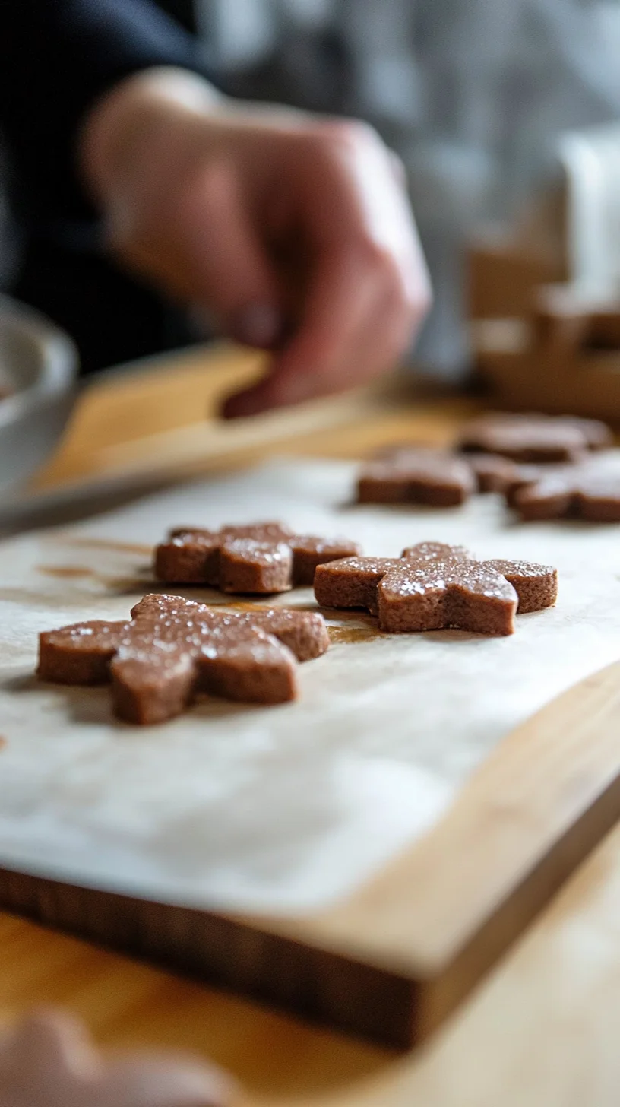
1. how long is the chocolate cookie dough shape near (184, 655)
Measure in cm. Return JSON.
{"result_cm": 6.0}
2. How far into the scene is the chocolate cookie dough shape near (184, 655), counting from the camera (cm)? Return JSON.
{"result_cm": 35.0}
